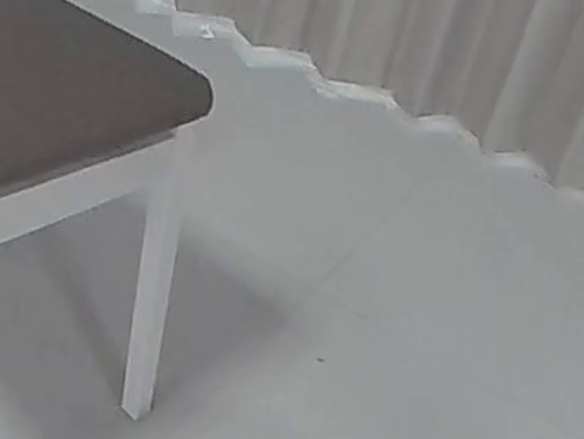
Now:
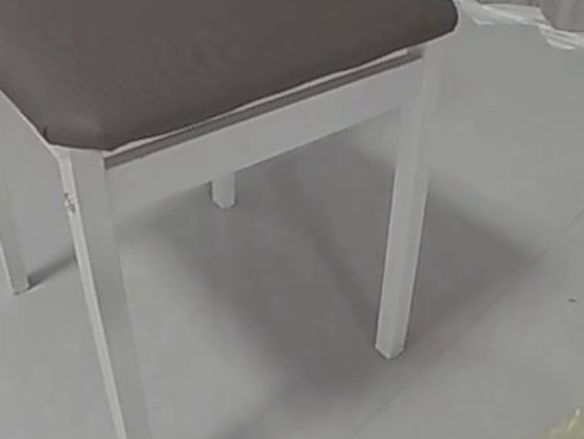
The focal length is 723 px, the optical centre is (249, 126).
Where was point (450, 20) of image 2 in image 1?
[204, 101]
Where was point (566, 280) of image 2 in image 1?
[314, 337]
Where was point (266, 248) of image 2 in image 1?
[15, 296]
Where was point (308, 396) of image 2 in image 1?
out of view
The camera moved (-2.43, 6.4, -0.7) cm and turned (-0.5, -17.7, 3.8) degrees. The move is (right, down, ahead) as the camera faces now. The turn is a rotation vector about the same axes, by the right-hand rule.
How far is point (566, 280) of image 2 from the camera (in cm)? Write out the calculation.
Same point in image 1: (314, 337)
Lens distortion: too large to triangulate
Depth ≈ 93.6 cm
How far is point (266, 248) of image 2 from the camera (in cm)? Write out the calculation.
Same point in image 1: (15, 296)
Lens distortion: too large to triangulate
Depth ≈ 101.4 cm
